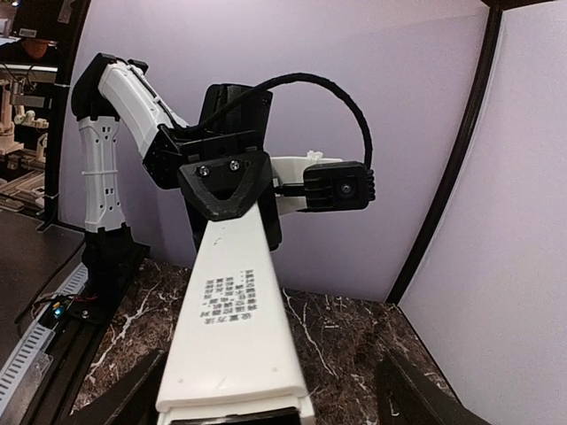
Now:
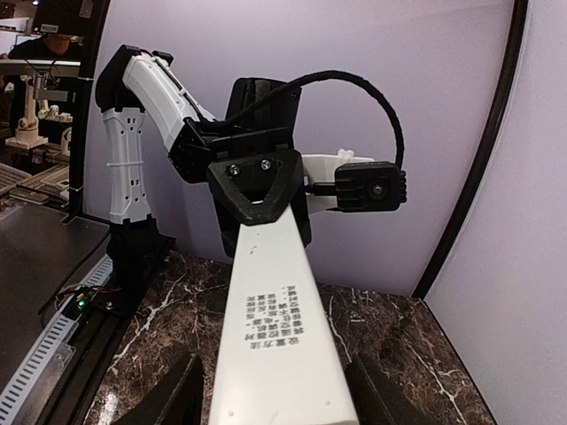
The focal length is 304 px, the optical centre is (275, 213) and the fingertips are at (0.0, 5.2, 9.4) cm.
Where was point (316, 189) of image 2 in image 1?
[286, 189]
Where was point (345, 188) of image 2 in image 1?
[314, 187]
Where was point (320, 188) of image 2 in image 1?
[289, 188]
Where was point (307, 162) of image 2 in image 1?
[277, 164]
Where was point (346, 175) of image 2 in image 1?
[315, 175]
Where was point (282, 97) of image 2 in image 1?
[252, 101]
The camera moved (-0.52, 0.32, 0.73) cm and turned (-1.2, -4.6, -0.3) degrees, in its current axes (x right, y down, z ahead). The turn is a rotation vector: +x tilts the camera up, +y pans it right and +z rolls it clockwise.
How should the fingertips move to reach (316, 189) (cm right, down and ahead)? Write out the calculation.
In image 1: (286, 189)
Lens distortion: small
With the camera's turn undone = (286, 189) rotated by (1.2, 4.6, 0.3) degrees = (311, 183)
Disparity in y = 183 − 189 = -6 px, too small to triangulate
Estimated depth ≈ 23.8 cm
Right of the camera = (x − centre x) × depth ÷ focal length = (316 − 275) × 23.8 ÷ 304 = 3.2 cm
Down from the camera = (y − centre y) × depth ÷ focal length = (189 − 213) × 23.8 ÷ 304 = -1.9 cm
From the fingertips = (right, down, depth) − fingertips = (3.2, -1.9, 23.8) − (0.0, 5.2, 9.4) = (3.2, -7.1, 14.4) cm
Is that point where the fingertips would close? no
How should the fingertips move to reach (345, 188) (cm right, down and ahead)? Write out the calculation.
In image 1: (314, 187)
Lens distortion: small
With the camera's turn undone = (314, 187) rotated by (1.2, 4.6, 0.3) degrees = (339, 180)
Disparity in y = 180 − 188 = -8 px, too small to triangulate
Estimated depth ≈ 22.1 cm
Right of the camera ≈ 5.3 cm
Down from the camera ≈ -1.9 cm
From the fingertips = (right, down, depth) − fingertips = (5.3, -1.9, 22.1) − (0.0, 5.2, 9.4) = (5.3, -7.1, 12.7) cm
Is that point where the fingertips would close? no
